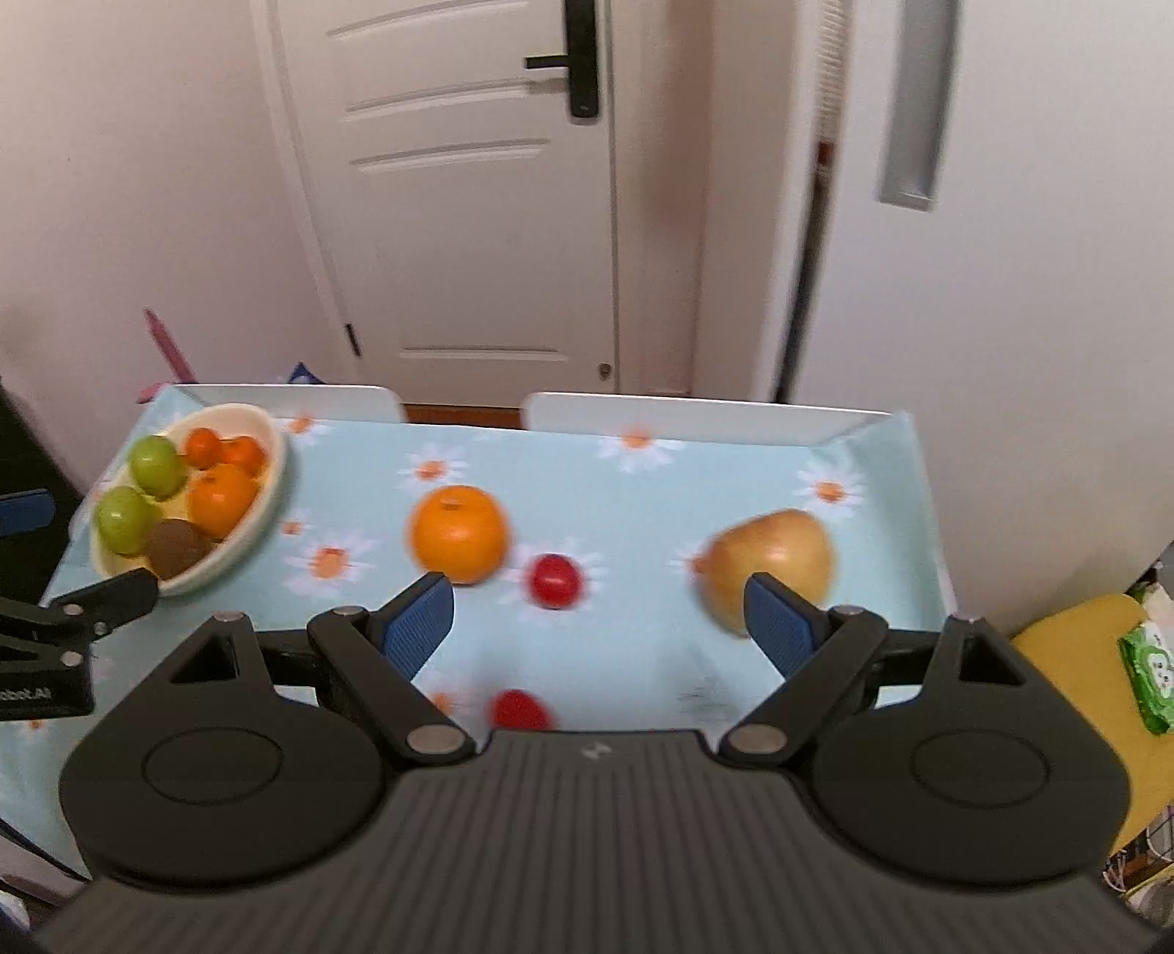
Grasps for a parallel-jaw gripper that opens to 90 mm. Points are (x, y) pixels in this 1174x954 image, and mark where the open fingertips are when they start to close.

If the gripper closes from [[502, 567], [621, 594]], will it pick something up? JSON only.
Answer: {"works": true}

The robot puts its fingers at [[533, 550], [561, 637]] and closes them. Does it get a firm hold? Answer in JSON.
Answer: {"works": true}

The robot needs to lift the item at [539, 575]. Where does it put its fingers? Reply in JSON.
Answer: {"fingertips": [[510, 597], [600, 582]]}

